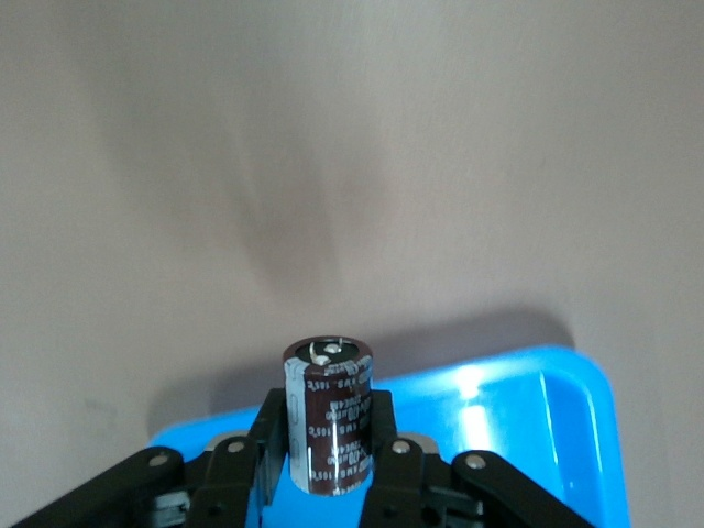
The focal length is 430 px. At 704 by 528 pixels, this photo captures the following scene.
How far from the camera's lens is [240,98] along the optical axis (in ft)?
0.73

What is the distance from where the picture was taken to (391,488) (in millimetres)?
93

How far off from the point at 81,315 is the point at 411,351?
0.20 meters

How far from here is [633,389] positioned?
9.90 inches

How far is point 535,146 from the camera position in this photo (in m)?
0.22

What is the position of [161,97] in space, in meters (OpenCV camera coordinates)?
(-0.102, -0.090, 0.222)

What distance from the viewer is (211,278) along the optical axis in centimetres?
24.3

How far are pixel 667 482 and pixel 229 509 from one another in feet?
0.97

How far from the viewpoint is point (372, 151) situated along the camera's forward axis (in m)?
0.23

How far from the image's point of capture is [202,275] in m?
0.24

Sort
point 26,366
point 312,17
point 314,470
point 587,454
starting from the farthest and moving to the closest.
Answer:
point 26,366 → point 587,454 → point 312,17 → point 314,470

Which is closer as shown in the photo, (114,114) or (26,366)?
(114,114)

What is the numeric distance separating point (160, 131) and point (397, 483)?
0.21 m

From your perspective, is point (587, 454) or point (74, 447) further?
point (74, 447)

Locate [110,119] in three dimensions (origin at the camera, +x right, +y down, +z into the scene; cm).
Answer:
(-13.0, -8.0, 22.5)

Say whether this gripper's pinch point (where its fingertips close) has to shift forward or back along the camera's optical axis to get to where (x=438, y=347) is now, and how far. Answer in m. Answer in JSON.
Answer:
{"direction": "forward", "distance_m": 0.084}

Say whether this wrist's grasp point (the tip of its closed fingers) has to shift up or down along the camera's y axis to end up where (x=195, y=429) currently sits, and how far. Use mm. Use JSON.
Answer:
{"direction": "down", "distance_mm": 23}

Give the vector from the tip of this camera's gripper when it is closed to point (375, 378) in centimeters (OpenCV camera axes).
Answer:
(2.2, 0.3, 9.0)

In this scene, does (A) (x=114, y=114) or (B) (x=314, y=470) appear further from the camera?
(A) (x=114, y=114)

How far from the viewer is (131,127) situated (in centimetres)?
22.6

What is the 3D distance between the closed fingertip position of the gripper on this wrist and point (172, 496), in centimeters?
6.9

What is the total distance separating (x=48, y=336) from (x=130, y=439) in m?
0.08

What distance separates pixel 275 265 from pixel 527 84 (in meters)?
0.16

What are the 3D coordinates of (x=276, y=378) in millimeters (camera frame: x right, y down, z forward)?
(-47, 66, 256)

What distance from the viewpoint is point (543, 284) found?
0.24m

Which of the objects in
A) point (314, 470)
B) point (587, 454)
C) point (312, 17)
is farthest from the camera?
point (587, 454)

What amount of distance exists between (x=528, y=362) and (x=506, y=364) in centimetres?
1.1
